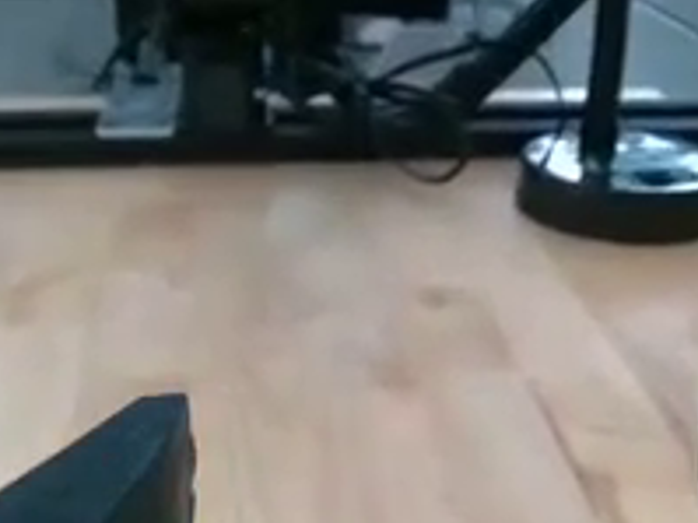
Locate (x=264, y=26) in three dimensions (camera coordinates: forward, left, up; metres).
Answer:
(0.750, 0.056, 0.156)

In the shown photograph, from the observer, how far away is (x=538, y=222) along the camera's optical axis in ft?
2.134

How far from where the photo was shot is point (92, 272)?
580 millimetres

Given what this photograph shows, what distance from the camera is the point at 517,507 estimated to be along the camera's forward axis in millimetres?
401

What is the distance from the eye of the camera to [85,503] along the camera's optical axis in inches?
3.17

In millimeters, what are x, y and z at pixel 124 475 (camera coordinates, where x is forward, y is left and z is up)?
(86, 17, -16)

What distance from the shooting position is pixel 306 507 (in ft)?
1.310

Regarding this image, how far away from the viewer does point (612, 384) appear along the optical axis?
481 millimetres

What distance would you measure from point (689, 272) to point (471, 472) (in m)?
0.226

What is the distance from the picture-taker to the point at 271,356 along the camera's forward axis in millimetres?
501

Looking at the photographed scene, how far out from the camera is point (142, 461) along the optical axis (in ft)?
0.292

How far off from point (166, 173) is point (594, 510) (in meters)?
0.407

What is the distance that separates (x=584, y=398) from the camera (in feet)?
1.538

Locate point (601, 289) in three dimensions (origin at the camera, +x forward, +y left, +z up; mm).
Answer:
(569, -126, -14)
